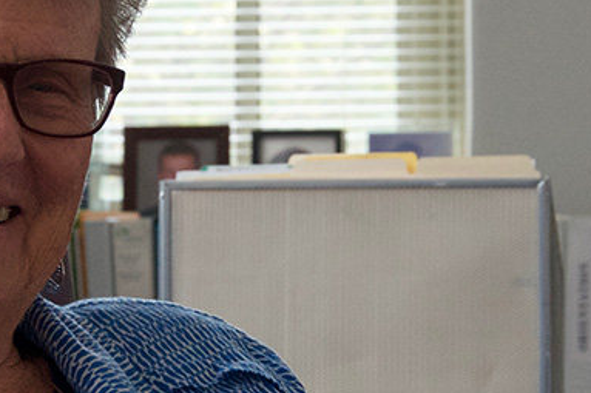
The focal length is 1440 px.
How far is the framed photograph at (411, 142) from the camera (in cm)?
276.9
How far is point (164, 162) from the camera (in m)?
2.916
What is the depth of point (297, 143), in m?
2.982
